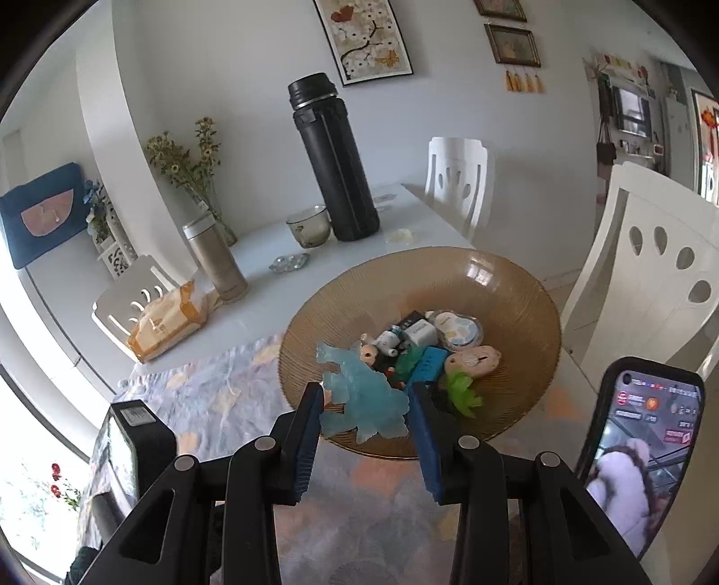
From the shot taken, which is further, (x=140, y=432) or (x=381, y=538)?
(x=381, y=538)

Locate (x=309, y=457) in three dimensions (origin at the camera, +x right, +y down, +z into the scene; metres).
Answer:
(-0.018, 0.047, 0.086)

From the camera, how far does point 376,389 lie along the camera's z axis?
128 mm

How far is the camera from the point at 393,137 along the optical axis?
83.7 centimetres

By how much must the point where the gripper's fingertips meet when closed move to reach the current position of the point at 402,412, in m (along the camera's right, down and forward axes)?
(0.017, 0.006, -0.009)

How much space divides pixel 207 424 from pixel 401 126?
1030 millimetres

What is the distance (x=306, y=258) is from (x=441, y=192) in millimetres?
477

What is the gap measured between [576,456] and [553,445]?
2.6 cm

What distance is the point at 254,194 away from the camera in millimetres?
887

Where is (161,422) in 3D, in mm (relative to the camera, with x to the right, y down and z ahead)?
(-120, 61, 125)

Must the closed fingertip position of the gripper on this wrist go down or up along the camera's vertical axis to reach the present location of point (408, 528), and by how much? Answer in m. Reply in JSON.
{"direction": "down", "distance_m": 0.125}

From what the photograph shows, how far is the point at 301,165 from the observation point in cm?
85.2

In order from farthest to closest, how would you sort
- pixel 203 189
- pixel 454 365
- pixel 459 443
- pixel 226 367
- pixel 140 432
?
pixel 203 189 > pixel 226 367 > pixel 454 365 > pixel 140 432 > pixel 459 443

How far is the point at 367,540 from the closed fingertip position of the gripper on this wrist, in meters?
0.143

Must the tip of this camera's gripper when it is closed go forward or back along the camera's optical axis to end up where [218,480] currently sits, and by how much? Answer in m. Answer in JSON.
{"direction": "back", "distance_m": 0.065}

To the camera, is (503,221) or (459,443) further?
(503,221)

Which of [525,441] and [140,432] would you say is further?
[525,441]

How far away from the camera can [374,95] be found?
0.730m

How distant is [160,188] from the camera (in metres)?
0.676

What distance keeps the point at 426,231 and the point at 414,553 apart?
0.555m

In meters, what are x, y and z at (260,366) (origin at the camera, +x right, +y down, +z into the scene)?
(-0.141, 0.064, 0.363)

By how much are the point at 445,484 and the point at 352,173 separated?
54.1cm

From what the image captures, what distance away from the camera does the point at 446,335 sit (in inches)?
11.49

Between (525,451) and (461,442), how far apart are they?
171 millimetres

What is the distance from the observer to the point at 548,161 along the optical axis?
88.5 centimetres

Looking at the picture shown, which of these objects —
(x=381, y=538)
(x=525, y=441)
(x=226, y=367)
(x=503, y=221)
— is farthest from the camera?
(x=503, y=221)

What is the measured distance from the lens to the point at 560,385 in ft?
0.713
